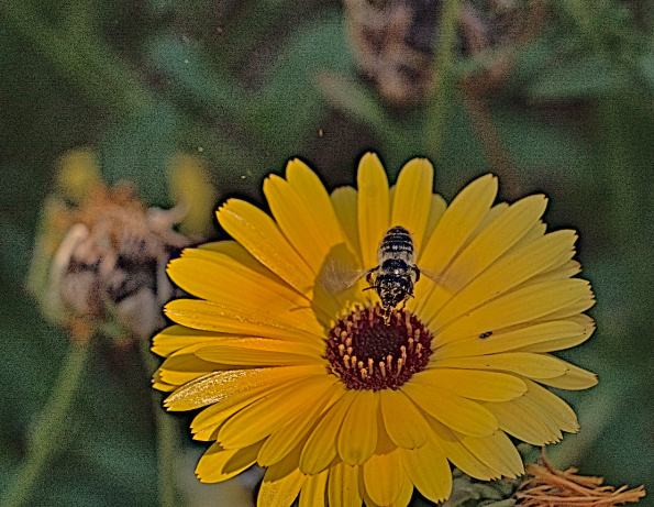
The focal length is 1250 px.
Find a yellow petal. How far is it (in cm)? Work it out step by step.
Position in the image: (517, 308)
Edges: (436, 335), (588, 284)
Apparent size = sqrt((588 - 436)^2 + (335 - 284)^2) = 160 px
Actual size: about 2.0 cm
Depth = focal length * actual size / apparent size = 1250 * 2.0 / 160 = 15.6 cm
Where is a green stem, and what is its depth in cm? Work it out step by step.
Position in the image: (163, 438)
Edges: (145, 339), (174, 506)
Apparent size = sqrt((174 - 145)^2 + (506 - 339)^2) = 169 px
Actual size: about 2.3 cm
Depth = focal length * actual size / apparent size = 1250 * 2.3 / 169 = 17.0 cm
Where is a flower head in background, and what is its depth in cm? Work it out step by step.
Position in the image: (112, 248)
Edges: (66, 327), (178, 155)
Apparent size = sqrt((178 - 66)^2 + (327 - 155)^2) = 205 px
Actual size: about 2.9 cm
Depth = focal length * actual size / apparent size = 1250 * 2.9 / 205 = 17.7 cm
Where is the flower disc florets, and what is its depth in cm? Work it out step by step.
Position in the image: (377, 348)
Edges: (327, 353), (430, 342)
Apparent size = sqrt((430 - 327)^2 + (353 - 342)^2) = 104 px
Actual size: about 1.4 cm
Depth = focal length * actual size / apparent size = 1250 * 1.4 / 104 = 16.8 cm
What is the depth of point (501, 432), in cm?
14.7
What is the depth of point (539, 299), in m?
0.158
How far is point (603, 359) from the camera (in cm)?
18.8
